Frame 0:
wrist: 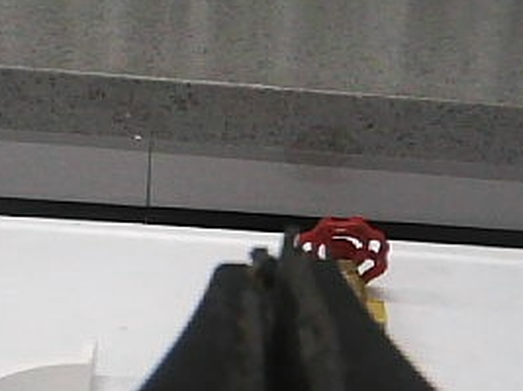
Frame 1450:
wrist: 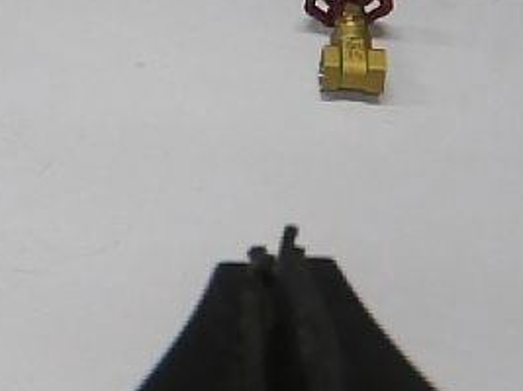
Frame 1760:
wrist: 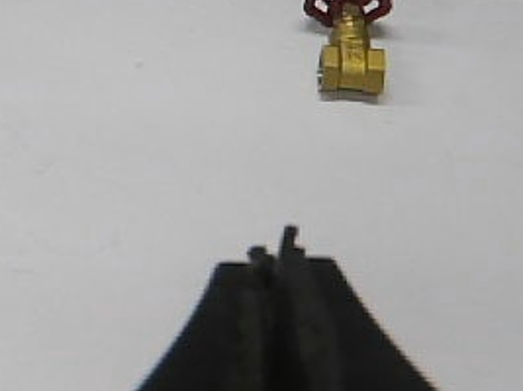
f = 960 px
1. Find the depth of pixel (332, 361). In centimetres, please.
About 9.6 cm.
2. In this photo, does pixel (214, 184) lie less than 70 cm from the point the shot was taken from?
yes
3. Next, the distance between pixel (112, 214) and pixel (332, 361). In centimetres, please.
Just about 35.8 cm.
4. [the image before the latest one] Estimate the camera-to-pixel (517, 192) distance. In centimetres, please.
Depth: 48.1 cm.
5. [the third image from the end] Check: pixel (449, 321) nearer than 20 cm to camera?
no
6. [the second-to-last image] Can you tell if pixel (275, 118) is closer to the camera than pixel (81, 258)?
no
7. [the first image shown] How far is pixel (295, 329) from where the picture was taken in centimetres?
Around 10.9 cm.
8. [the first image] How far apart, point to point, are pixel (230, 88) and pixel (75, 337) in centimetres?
Close to 16.9 cm.
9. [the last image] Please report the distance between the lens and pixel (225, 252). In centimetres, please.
Estimated at 43.9 cm.
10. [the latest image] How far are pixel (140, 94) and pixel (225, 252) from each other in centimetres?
Around 11.4 cm.
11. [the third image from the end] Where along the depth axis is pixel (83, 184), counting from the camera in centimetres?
That's 60.1 cm.
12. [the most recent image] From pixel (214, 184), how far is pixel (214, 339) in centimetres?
I get 36.3 cm.
